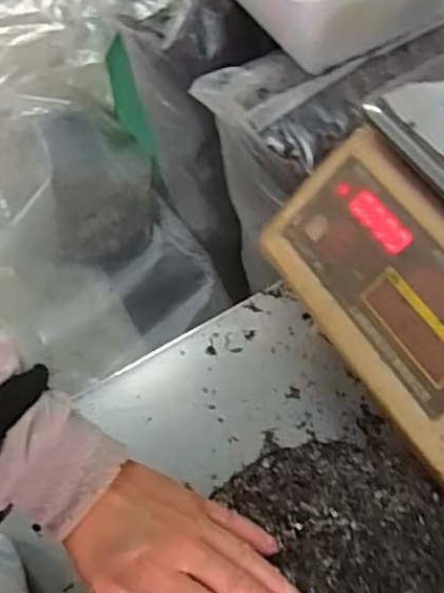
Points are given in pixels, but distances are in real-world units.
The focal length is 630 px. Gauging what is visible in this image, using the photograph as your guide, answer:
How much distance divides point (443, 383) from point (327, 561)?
0.132m

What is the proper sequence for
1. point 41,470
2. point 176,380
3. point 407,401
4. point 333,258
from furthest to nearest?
point 176,380 → point 333,258 → point 407,401 → point 41,470

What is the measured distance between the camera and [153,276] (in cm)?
92.8

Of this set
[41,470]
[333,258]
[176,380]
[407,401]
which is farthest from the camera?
[176,380]

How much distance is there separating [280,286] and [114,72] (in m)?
1.223

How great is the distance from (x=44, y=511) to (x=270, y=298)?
0.370m

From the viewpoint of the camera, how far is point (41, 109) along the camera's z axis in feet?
3.304

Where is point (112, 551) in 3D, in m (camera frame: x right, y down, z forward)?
(-0.057, 0.136, 0.343)

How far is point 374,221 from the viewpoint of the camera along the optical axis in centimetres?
43.3

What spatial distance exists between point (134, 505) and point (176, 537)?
3.0 centimetres

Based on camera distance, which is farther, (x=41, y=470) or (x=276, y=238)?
(x=276, y=238)

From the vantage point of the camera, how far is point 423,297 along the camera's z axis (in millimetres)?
410

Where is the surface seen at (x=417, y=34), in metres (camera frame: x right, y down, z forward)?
(0.190, -0.254, 0.589)

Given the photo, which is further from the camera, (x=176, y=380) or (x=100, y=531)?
(x=176, y=380)

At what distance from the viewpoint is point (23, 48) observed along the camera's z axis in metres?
1.783

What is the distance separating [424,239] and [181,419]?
0.314 metres

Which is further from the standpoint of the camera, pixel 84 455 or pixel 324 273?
pixel 324 273

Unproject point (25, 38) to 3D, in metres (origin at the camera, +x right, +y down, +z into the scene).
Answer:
(-0.527, -0.706, 1.807)

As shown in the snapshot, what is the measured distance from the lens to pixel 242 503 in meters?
0.414

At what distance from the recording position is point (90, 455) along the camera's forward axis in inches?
14.19

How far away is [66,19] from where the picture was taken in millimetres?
1833

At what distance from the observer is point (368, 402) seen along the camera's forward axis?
599 mm
